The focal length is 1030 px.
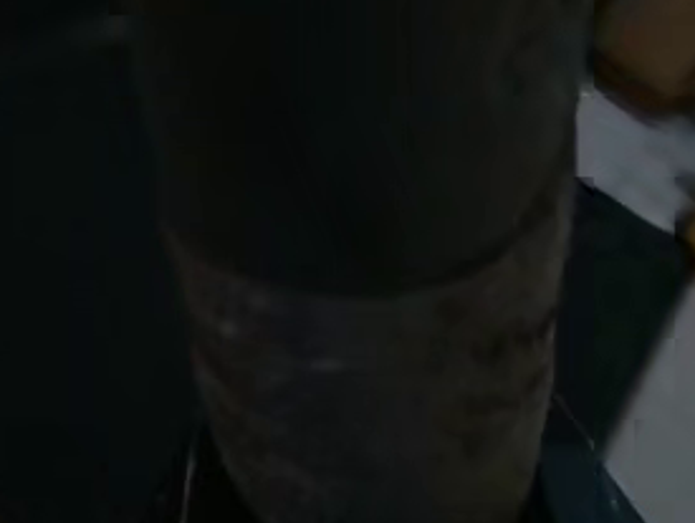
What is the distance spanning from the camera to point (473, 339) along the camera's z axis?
0.061m

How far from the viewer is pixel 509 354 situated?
0.208ft

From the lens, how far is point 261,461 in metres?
0.068

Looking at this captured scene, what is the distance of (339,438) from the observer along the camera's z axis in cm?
6.4

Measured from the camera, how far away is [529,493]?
74 millimetres

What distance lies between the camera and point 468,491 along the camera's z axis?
2.68 inches

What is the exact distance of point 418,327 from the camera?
60 millimetres

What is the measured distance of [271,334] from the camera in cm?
6.1
